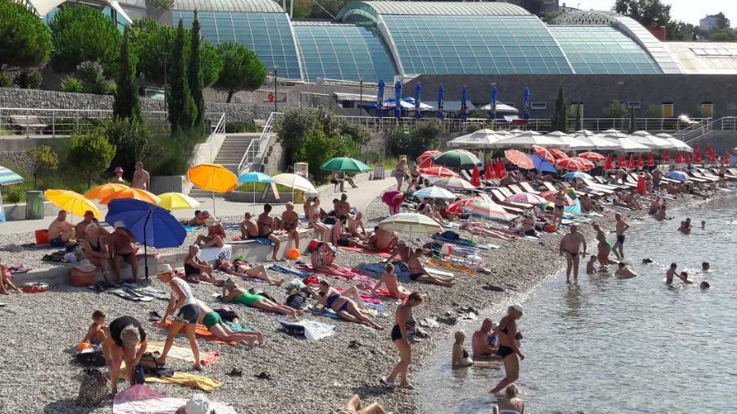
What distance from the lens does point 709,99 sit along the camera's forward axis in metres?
56.4

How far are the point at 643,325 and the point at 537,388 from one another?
517 cm

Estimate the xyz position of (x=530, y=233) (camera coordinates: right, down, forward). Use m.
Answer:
(4.34, 0.71, 26.48)

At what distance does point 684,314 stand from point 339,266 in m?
6.62

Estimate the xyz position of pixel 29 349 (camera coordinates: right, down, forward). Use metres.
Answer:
(-3.69, 1.56, 10.36)

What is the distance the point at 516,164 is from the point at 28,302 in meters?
23.3

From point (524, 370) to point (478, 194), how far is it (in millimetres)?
15351

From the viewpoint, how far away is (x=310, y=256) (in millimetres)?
18402

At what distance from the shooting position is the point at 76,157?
2217 centimetres

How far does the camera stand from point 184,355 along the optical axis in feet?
36.4

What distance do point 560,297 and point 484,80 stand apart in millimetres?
35788

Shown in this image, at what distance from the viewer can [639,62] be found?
2450 inches

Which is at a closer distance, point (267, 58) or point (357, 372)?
point (357, 372)

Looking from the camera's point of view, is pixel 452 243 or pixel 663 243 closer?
pixel 452 243

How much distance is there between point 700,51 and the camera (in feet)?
221

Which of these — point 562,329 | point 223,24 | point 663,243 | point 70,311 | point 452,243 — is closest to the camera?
point 70,311

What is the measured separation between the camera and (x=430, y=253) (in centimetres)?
2061

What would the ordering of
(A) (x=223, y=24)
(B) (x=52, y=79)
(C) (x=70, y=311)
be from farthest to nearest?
(A) (x=223, y=24) > (B) (x=52, y=79) > (C) (x=70, y=311)

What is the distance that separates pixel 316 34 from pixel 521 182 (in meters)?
32.6

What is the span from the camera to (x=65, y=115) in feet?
91.2

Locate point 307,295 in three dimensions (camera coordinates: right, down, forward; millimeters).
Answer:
(-977, 1404, 15356)

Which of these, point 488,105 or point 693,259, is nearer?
point 693,259

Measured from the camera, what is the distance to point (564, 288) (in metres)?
20.7
